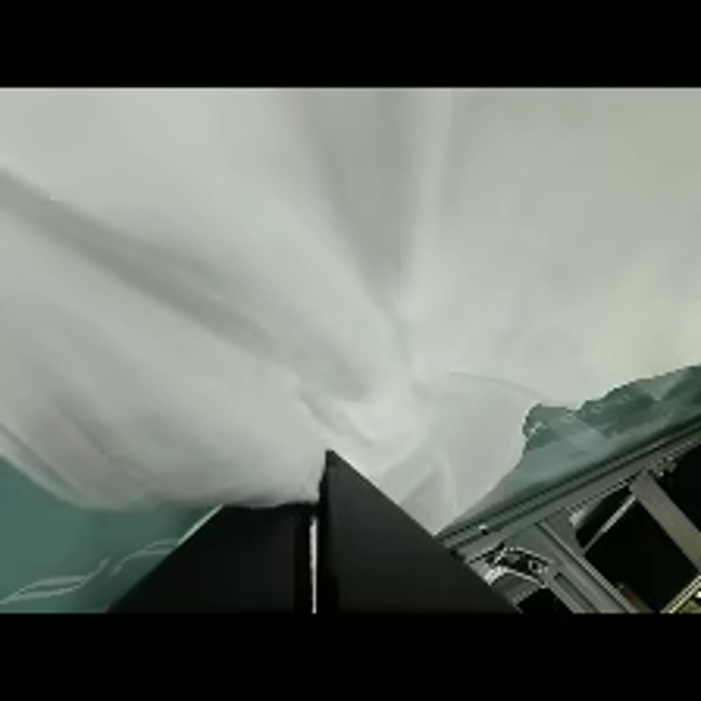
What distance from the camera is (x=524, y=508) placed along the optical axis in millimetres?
426

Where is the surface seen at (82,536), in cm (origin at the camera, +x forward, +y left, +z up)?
(18.7, 6.1, -4.3)

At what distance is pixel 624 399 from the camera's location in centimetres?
42.7

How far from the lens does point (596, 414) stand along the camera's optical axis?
0.411 meters

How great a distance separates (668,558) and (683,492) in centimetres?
5.2

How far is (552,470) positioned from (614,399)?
53mm

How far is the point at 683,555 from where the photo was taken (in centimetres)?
56.8

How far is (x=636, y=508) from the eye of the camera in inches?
23.52

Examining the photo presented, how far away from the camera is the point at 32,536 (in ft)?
0.576

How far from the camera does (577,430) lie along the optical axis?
15.97 inches

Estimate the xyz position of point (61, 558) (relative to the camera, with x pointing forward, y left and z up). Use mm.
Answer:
(187, 66, -49)

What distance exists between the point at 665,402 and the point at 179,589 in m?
0.458

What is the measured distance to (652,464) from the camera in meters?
0.558

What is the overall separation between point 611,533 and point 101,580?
52.3 centimetres

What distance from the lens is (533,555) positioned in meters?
0.421

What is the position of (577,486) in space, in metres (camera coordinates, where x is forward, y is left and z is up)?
(0.471, -0.157, -0.078)

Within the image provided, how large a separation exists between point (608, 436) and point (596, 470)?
0.138ft
